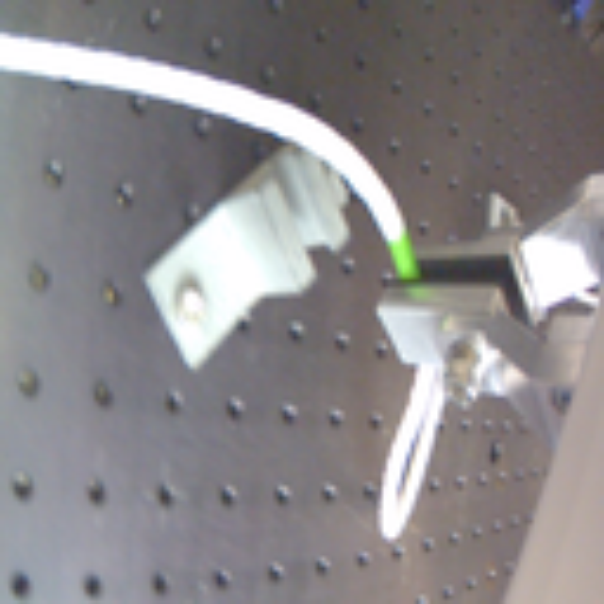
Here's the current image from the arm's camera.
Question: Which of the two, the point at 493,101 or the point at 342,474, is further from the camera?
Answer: The point at 493,101

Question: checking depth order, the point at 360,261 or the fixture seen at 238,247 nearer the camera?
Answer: The fixture seen at 238,247

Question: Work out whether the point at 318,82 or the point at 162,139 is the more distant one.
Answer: The point at 318,82

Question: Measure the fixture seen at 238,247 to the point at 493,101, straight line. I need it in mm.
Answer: Around 212 millimetres

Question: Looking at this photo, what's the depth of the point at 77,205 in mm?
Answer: Around 150 millimetres

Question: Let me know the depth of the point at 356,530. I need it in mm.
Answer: Around 221 millimetres

